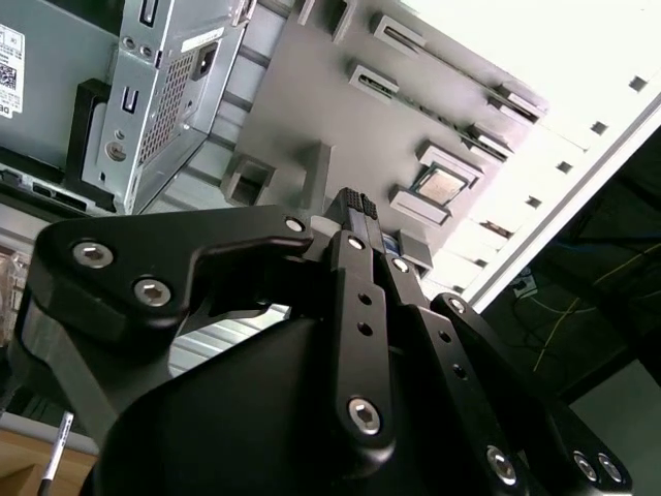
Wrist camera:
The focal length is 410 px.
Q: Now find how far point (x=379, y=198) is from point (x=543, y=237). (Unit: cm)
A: 17 cm
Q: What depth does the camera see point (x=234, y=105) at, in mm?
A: 347 mm
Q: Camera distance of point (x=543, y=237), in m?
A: 0.40 m
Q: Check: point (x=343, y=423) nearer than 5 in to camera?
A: Yes
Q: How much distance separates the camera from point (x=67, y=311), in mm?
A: 68 mm
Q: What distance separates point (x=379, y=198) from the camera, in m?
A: 0.38 m
